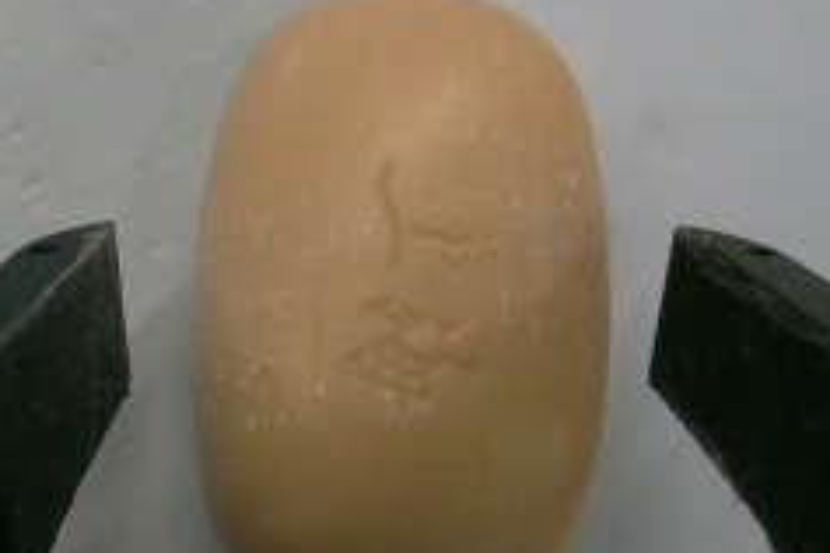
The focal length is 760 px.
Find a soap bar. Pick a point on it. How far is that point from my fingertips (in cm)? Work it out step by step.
Where the fingertips would meet: pixel (377, 258), depth ≈ 10.8 cm
Soap bar: pixel (400, 372), depth ≈ 9.9 cm
Ahead = object depth - fingertip depth = 9.9 - 10.8 = -0.9 cm
Right of the fingertips ≈ 0.3 cm
Down from the fingertips ≈ 1.5 cm
Total distance = sqrt(ahead^2 + right^2 + down^2) = sqrt((-0.9)^2 + 0.3^2 + 1.5^2) = 1.8 cm
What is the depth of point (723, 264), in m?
0.09
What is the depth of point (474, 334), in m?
0.10
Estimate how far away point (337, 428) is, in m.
0.10
